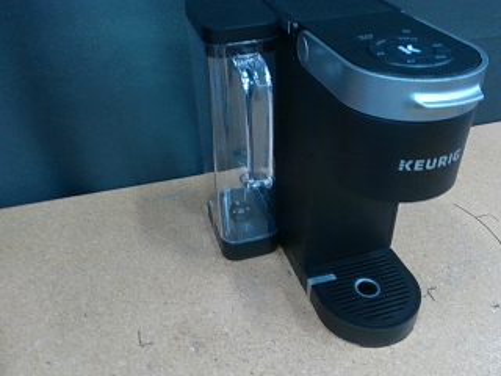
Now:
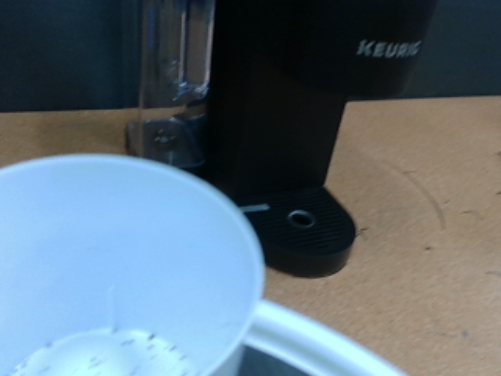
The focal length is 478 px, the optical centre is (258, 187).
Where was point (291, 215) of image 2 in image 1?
[358, 284]
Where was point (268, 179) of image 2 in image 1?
[334, 250]
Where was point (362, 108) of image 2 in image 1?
hidden
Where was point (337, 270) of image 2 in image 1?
[403, 337]
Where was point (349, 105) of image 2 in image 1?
hidden
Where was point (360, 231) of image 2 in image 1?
[428, 291]
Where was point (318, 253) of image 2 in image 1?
[382, 325]
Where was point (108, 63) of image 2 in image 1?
[190, 138]
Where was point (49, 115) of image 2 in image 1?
[145, 188]
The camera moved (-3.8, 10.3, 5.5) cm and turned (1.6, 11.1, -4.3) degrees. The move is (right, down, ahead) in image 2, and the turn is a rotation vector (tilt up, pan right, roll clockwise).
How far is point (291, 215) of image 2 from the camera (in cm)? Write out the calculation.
Same point in image 1: (358, 284)
Lens distortion: small
With the camera's turn undone = (358, 284) rotated by (-1.6, -11.1, 4.3) degrees = (256, 300)
Disparity in y = 300 - 215 = 85 px
Pixels from centre = 300 - 187 = 113 px
Depth = (focal length * move down - pixels from centre * move ahead) / disparity = (478 * 10.3 - 113 * 5.5) / 85 = (4923.4 - 621.5) / 85 = 4301.9 / 85 = 50.6 cm
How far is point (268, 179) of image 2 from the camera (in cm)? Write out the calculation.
Same point in image 1: (334, 250)
Lens distortion: small
With the camera's turn undone = (334, 250) rotated by (-1.6, -11.1, 4.3) degrees = (236, 265)
Disparity in y = 265 - 179 = 86 px
Pixels from centre = 265 - 187 = 78 px
Depth = (focal length * move down - pixels from centre * move ahead) / disparity = (478 * 10.3 - 78 * 5.5) / 86 = (4923.4 - 429) / 86 = 4494.4 / 86 = 52.3 cm
